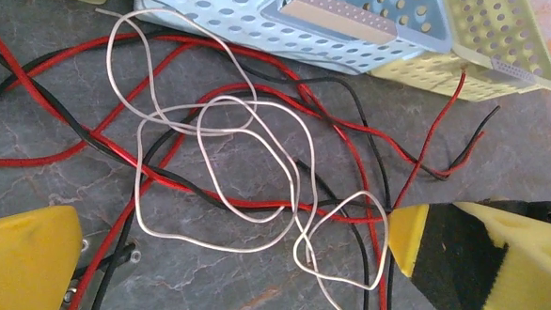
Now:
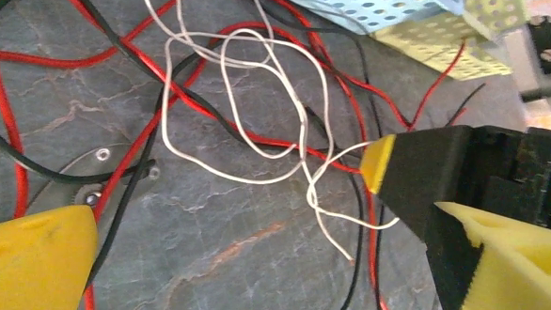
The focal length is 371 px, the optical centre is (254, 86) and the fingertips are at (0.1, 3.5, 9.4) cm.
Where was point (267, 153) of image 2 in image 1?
[256, 217]
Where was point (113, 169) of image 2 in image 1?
[90, 261]
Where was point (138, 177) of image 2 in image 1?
[114, 265]
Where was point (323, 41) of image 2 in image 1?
[313, 89]
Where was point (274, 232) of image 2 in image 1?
[269, 298]
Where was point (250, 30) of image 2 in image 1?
[228, 96]
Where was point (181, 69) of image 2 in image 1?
[160, 145]
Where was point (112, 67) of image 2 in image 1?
[90, 154]
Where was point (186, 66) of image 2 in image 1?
[165, 140]
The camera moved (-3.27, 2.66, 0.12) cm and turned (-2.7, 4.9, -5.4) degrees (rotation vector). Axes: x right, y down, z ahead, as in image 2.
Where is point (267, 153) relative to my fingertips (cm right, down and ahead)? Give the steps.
Match in image 1: (256, 217)
Lens distortion: small
Without the rotation = (256, 217) rotated by (2.7, -4.9, 5.4) degrees = (213, 196)
Disparity in x = 213 - 267 = -54 px
Pixels from centre = 213 - 254 = -41 px
Depth = (focal length · move right - pixels from centre · move ahead) / disparity = (371 · (-3.27) - (-41) · 0.12) / (-54) = (-1213.17 - (-4.92)) / (-54) = -1208.25 / (-54) = 22.4 cm
Right of the camera = (x - centre x) · depth / focal length = (267 - 254) · 22.4 / 371 = 0.8 cm
Down from the camera = (y - centre y) · depth / focal length = (153 - 86) · 22.4 / 371 = 4.0 cm
From the fingertips = (right, down, depth) - fingertips = (0.8, 4.0, 22.4) - (0.1, 3.5, 9.4) = (0.7, 0.5, 13.0) cm
Between the fingers? no
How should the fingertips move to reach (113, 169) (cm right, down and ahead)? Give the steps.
Match in image 1: (90, 261)
Lens distortion: small
Without the rotation = (90, 261) rotated by (2.7, -4.9, 5.4) degrees = (39, 229)
Disparity in x = 39 - 113 = -74 px
Pixels from centre = 39 - 254 = -215 px
Depth = (focal length · move right - pixels from centre · move ahead) / disparity = (371 · (-3.27) - (-215) · 0.12) / (-74) = (-1213.17 - (-25.8)) / (-74) = -1187.37 / (-74) = 16.0 cm
Right of the camera = (x - centre x) · depth / focal length = (113 - 254) · 16.0 / 371 = -6.1 cm
Down from the camera = (y - centre y) · depth / focal length = (169 - 86) · 16.0 / 371 = 3.6 cm
From the fingertips = (right, down, depth) - fingertips = (-6.1, 3.6, 16.0) - (0.1, 3.5, 9.4) = (-6.2, 0.1, 6.6) cm
Between the fingers? no
